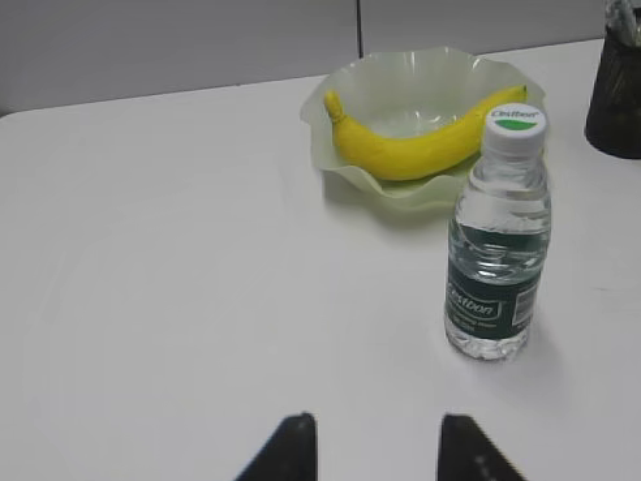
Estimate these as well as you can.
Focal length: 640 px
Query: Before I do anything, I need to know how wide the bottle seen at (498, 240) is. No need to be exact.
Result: It's about 6cm across.
